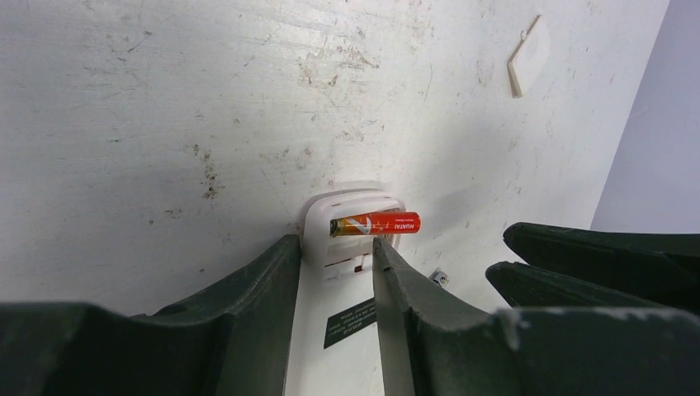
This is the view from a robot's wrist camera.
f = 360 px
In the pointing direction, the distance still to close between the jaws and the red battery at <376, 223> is 1.0cm.
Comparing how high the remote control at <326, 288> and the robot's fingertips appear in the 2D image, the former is lower.
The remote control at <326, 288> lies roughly 2.1cm from the fingertips.
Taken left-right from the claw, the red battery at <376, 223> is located 1.7cm to the right.
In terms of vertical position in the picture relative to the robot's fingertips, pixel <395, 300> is further down.
